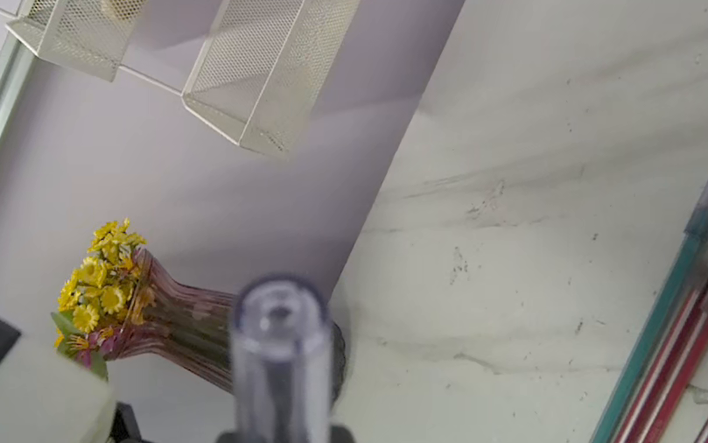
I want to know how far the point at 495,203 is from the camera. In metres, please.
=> Somewhere near 0.487 m.
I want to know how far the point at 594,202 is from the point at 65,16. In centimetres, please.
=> Close to 39.2 cm.
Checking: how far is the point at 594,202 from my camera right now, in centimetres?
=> It's about 40.4 cm away.
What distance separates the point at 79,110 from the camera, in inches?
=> Roughly 22.2 in from the viewpoint.
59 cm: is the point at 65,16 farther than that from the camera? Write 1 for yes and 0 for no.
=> 0
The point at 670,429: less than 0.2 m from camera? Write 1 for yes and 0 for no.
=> 0
